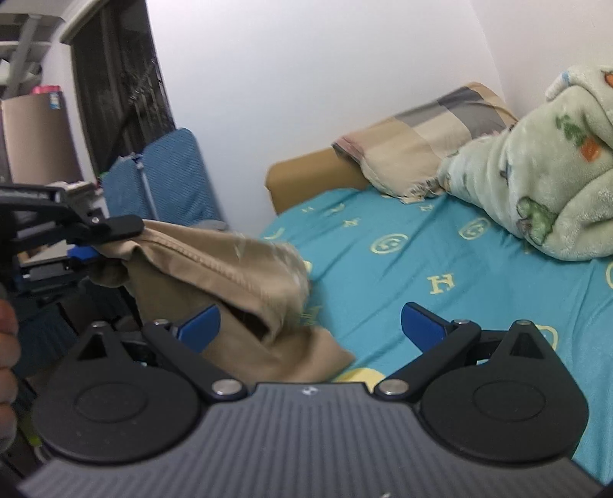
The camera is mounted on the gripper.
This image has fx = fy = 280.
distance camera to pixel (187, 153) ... 125 cm
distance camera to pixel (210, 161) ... 129 cm
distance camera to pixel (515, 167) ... 34 cm
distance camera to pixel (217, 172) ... 130 cm
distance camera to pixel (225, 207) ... 135 cm
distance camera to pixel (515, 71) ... 76 cm
